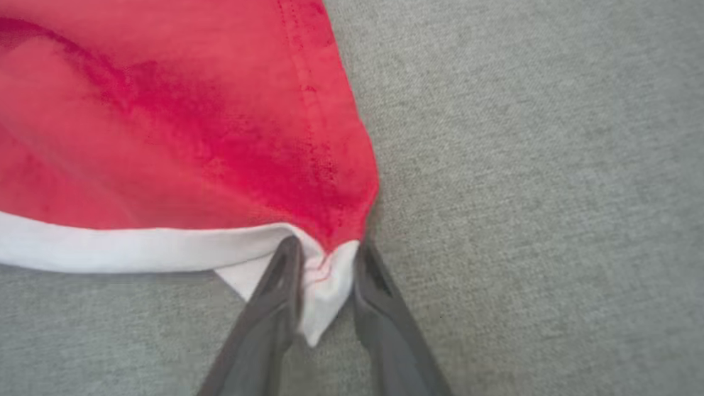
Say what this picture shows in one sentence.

A gripper with two grey fingers is pinching the corner of a red cloth item with a white edge on a grey fabric surface.

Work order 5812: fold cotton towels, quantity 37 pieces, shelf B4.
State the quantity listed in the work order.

The work order lists a quantity of 37 pieces.

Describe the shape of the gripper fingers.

They are long and narrow, tapering toward their tips.

Camera distance of the garment seen at (x=133, y=96) in cm?

Approximately 12.8 centimeters

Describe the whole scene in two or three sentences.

A red piece of fabric with a white border lies on a plain grey textured surface, entering from the upper left. Two grey gripper fingers reach in from the bottom and hold its white-edged corner, bunching the material. The right side of the view is empty apart from the grey surface.

